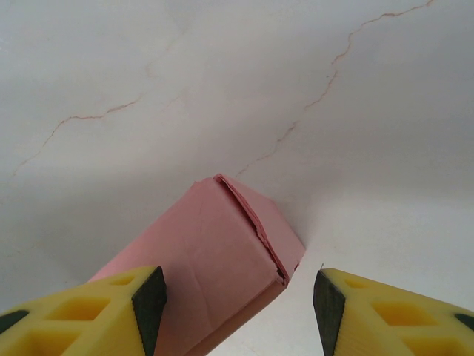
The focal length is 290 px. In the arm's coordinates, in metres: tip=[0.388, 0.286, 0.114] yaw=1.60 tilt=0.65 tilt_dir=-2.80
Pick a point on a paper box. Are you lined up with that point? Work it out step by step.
Paper box: at (214, 259)
Going straight down, the gripper lands at: (240, 281)
Error right in the picture ≈ -0.010 m
Error up in the picture ≈ 0.006 m
Picture right, in the arm's axes = (cos(yaw), sin(yaw)) = (cos(1.60), sin(1.60)) = (-0.029, 1.000)
Picture up, in the arm's axes = (-sin(yaw), cos(yaw)) = (-1.000, -0.029)
Move = error right × picture right + error up × picture up = -0.010 × (-0.029, 1.000) + 0.006 × (-1.000, -0.029) = (-0.006, -0.010) m
Goal = tip + move = (0.388, 0.286) + (-0.006, -0.010) = (0.382, 0.276) m
Distance to move = √((-0.006)² + (-0.010)²) = 0.012 m
Lined up (within 0.02 m)? 0.012 < 0.02, so yes
